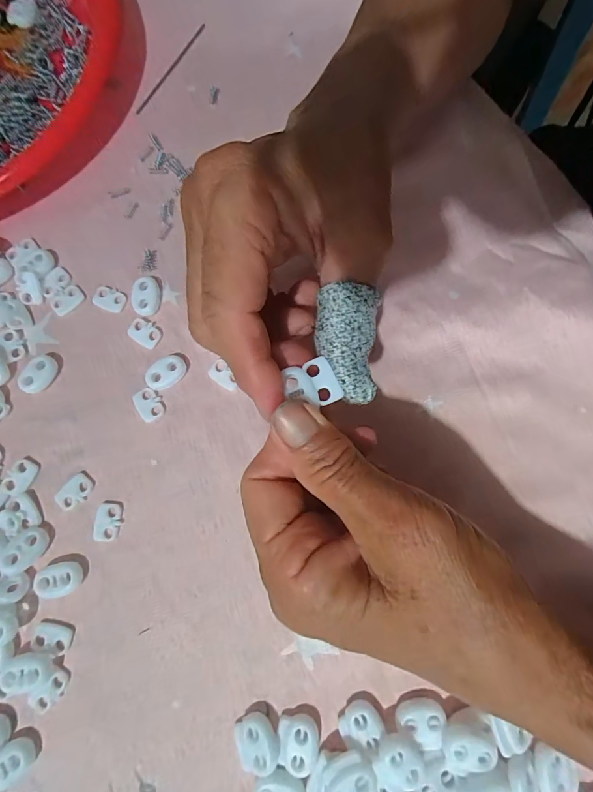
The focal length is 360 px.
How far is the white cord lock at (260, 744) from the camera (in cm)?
16.0
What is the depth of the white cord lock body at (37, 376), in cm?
19.9
